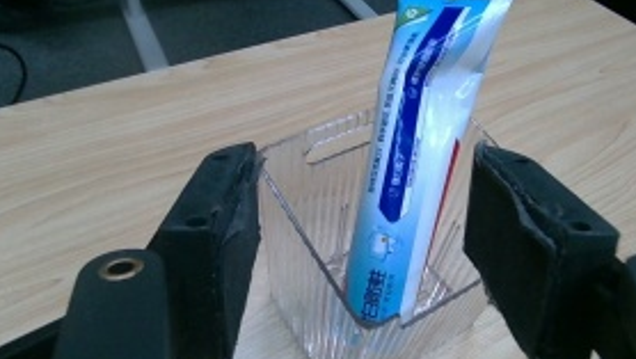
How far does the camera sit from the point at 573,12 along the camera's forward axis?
0.562 m

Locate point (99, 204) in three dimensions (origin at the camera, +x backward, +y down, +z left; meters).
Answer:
(-0.334, 0.017, 0.147)

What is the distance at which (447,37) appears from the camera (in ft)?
0.747

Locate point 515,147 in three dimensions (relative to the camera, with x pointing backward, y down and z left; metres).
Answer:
(-0.403, -0.026, -0.161)

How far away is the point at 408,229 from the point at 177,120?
0.231 metres

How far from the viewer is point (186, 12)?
1678mm

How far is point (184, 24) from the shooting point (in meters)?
1.635

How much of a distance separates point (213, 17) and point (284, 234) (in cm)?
161.4

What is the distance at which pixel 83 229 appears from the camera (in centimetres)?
32.0

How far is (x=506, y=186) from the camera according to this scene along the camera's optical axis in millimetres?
88

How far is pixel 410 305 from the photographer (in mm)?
247

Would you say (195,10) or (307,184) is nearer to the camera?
(307,184)

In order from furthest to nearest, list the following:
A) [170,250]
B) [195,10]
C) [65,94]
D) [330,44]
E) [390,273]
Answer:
[195,10] → [330,44] → [65,94] → [390,273] → [170,250]

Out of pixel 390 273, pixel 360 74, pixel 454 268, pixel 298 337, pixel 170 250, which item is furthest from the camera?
pixel 360 74

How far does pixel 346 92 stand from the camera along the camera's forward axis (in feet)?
1.420

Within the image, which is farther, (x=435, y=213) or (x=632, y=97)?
(x=632, y=97)

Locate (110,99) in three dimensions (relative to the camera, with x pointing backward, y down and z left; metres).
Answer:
(-0.403, -0.066, 0.170)

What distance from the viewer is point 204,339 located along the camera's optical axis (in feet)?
0.259

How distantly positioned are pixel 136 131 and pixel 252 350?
19.8cm

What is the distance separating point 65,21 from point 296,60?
1.439 metres

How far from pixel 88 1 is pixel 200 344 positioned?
6.183ft

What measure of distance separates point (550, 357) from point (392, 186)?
0.517 feet
